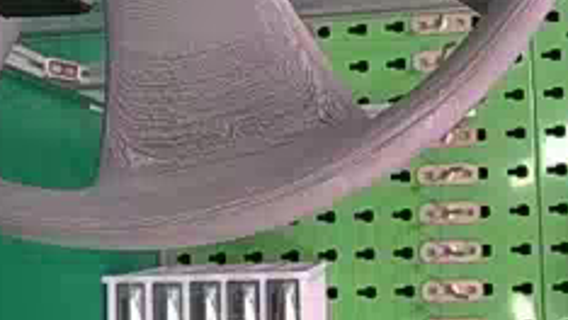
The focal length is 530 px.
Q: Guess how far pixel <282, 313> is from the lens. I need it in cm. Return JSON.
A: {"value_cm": 52.9}
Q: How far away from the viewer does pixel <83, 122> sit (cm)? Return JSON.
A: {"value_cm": 58.1}
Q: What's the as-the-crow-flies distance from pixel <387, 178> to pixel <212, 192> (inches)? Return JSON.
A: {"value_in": 21.7}
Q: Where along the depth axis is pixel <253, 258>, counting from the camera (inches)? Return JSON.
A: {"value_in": 27.8}
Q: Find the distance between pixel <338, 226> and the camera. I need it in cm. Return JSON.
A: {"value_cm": 68.5}
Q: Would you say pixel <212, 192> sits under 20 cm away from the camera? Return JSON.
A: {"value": true}
